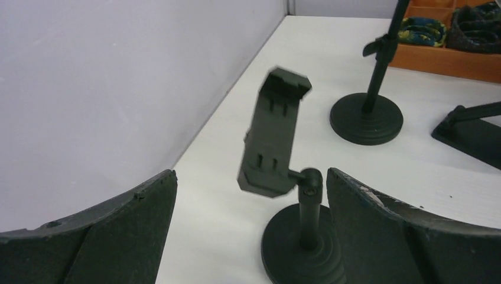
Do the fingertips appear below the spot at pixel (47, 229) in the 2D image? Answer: No.
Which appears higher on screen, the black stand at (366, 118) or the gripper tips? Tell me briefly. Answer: In the image, the black stand at (366, 118) appears higher than the gripper tips.
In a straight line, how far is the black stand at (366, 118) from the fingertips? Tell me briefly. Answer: The gap from the gripper tips to the black stand at (366, 118) is around 12.4 inches.
